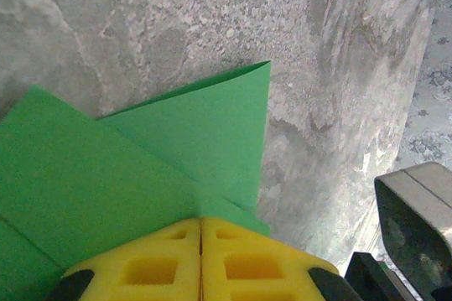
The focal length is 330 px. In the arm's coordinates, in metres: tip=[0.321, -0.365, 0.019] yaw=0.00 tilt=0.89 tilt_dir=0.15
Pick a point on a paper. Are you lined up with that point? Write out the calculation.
Paper: at (132, 162)
Where the gripper would land if it went straight down: (187, 229)
Error right in the picture ≈ -0.021 m
Error up in the picture ≈ 0.032 m
Picture right, in the arm's axes = (cos(yaw), sin(yaw)) = (cos(0.00), sin(0.00)) = (1.000, 0.000)
Picture up, in the arm's axes = (-sin(yaw), cos(yaw)) = (0.000, 1.000)
Move = error right × picture right + error up × picture up = -0.021 × (1.000, 0.000) + 0.032 × (0.000, 1.000) = (-0.021, 0.032) m
Target = tip + move = (0.321, -0.365) + (-0.021, 0.032) = (0.300, -0.333) m
Length of the move = √((-0.021)² + 0.032²) = 0.038 m
Lined up (within 0.02 m)? 0.038 ≥ 0.02, so no
